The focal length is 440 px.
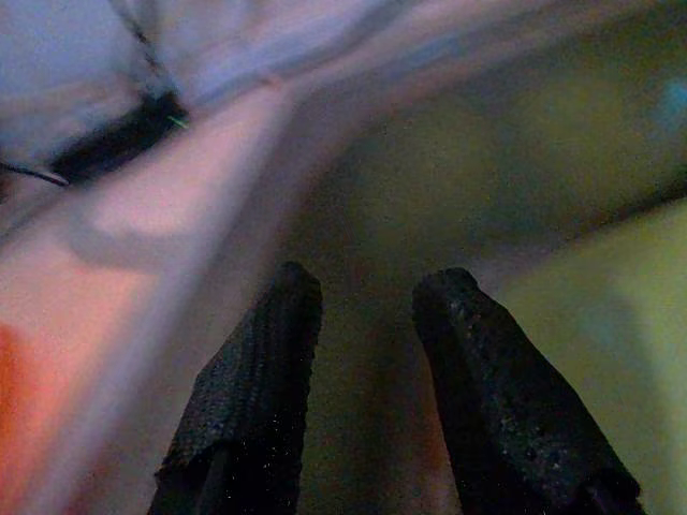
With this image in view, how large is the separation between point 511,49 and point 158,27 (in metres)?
0.28

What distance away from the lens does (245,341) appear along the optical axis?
0.07m

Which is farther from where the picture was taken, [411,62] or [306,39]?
[306,39]

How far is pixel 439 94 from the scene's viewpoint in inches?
10.34

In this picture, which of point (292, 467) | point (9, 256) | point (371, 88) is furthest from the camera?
point (9, 256)

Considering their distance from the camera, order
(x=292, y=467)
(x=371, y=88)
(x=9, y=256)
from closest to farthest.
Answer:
(x=292, y=467), (x=371, y=88), (x=9, y=256)

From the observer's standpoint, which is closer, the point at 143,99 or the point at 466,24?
the point at 466,24

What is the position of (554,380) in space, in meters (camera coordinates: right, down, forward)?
(0.031, 0.019, 0.063)

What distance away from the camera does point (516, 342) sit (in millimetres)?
69

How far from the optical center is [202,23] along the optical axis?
0.36 m

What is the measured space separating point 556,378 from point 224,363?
5.1 centimetres

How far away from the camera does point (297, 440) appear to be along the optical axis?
6.7 centimetres

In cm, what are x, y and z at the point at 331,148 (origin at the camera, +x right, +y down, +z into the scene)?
(-0.7, -6.2, 25.7)

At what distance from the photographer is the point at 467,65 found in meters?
0.25

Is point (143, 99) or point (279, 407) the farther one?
point (143, 99)

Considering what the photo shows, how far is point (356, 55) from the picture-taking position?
327 mm

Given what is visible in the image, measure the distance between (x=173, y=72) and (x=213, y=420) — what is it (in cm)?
39.7

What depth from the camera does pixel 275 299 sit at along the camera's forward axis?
0.08 m

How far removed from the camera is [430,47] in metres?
0.28

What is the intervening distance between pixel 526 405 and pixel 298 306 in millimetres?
44

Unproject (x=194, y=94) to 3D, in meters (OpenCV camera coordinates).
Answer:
(-0.136, -0.145, 0.394)

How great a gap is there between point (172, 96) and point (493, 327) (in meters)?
0.40

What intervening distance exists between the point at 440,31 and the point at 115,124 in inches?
11.32
